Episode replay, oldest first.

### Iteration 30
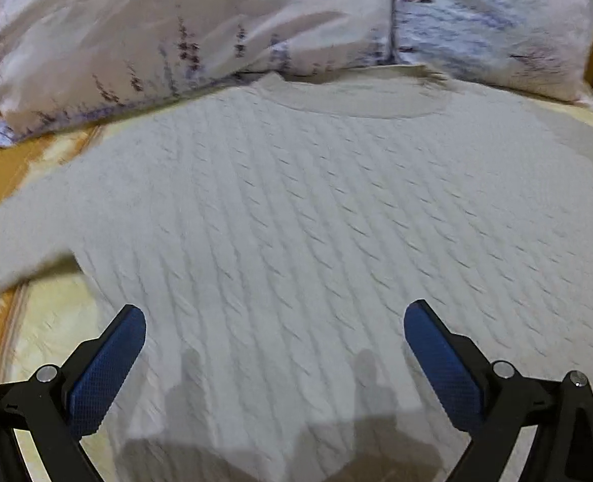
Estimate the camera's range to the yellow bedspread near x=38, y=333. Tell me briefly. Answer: 15 cm or so.
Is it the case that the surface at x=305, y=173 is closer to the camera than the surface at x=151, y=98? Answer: Yes
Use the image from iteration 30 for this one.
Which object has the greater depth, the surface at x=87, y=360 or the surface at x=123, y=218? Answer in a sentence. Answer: The surface at x=123, y=218 is farther.
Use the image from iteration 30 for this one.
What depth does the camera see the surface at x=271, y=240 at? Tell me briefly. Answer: Looks like 19 cm.

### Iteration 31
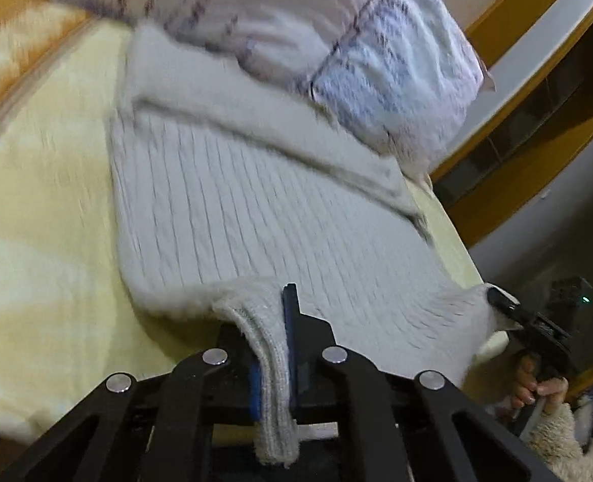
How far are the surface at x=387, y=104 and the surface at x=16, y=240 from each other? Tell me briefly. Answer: Around 59 cm, point to point.
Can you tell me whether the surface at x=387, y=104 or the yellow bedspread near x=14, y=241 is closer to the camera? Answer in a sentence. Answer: The yellow bedspread near x=14, y=241 sits closer.
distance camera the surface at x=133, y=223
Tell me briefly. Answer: About 15 cm from the camera.
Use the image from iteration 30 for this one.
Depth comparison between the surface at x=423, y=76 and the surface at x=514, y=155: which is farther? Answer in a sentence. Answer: The surface at x=423, y=76 is deeper.
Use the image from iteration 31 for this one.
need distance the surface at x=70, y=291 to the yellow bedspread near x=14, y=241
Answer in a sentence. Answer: I'd say 4 cm.
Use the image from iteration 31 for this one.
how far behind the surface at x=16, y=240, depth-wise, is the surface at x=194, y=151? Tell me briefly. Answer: Estimated 12 cm.
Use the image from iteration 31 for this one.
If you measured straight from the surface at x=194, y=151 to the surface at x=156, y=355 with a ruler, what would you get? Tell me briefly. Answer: Approximately 16 cm.
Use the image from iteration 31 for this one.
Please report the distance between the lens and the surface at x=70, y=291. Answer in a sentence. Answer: The depth is 11 cm.
